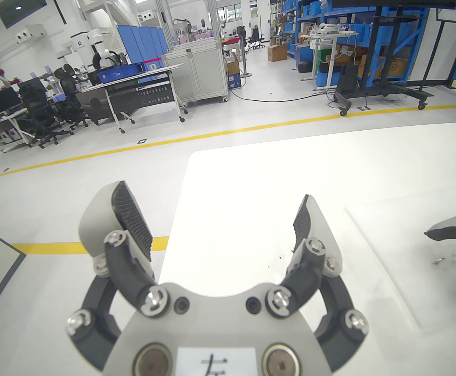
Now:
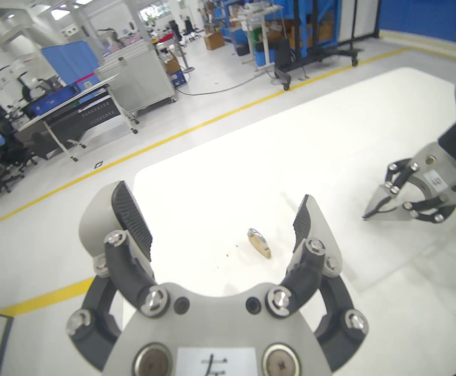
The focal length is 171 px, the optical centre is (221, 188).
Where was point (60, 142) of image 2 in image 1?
[114, 112]
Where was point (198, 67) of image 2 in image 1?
[255, 75]
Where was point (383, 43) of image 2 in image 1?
[454, 94]
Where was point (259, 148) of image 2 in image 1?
[327, 160]
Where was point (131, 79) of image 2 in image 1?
[192, 72]
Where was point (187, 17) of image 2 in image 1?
[255, 26]
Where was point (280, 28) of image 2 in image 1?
[350, 53]
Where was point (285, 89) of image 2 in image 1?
[341, 114]
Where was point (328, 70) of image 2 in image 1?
[392, 106]
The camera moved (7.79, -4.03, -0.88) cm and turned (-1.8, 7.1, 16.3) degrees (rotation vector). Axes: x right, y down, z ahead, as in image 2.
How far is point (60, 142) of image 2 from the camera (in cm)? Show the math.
Same point in image 1: (114, 112)
Lens distortion: too large to triangulate
Depth ≈ 242.1 cm
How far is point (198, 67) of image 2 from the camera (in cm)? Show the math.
Same point in image 1: (255, 75)
Lens distortion: small
With the camera's turn undone = (255, 75) rotated by (1.8, -7.1, -16.3) degrees = (200, 66)
Shift in x = 200 − 198 = 2 px, too small to triangulate
Depth ≈ 409.1 cm
